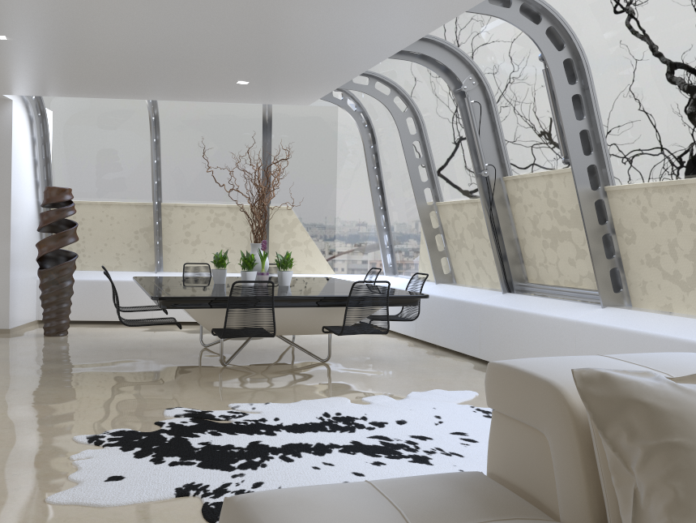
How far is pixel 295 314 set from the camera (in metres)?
6.61

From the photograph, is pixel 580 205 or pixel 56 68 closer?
pixel 580 205

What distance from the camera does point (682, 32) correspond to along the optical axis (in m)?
4.90

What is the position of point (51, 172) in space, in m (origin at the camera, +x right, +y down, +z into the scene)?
(-4.16, -1.25, 10.00)

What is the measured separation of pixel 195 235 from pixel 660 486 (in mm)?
9210

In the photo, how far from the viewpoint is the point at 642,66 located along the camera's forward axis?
5314 millimetres

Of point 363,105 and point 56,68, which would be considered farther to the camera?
point 363,105

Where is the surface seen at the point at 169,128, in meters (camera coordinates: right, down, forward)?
(-2.48, -1.85, 9.95)

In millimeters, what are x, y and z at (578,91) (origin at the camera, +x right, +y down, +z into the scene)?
(1888, -1397, 5893)

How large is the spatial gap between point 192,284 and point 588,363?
18.2ft

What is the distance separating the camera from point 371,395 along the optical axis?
19.1 feet

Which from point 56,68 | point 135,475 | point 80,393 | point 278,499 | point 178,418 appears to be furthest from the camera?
point 56,68

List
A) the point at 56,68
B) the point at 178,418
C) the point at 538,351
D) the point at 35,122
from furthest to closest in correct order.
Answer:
1. the point at 35,122
2. the point at 56,68
3. the point at 538,351
4. the point at 178,418

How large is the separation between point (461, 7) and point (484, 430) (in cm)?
292

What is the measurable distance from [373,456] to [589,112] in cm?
349

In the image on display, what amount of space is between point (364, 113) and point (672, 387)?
8.48 meters

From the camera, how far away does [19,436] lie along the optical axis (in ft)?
14.5

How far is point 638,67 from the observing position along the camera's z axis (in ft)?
17.6

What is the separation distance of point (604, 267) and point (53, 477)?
14.7ft

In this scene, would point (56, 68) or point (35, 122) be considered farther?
point (35, 122)

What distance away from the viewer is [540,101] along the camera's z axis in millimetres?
6541

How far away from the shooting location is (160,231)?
10381 millimetres

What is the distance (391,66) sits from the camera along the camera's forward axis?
8.12 metres
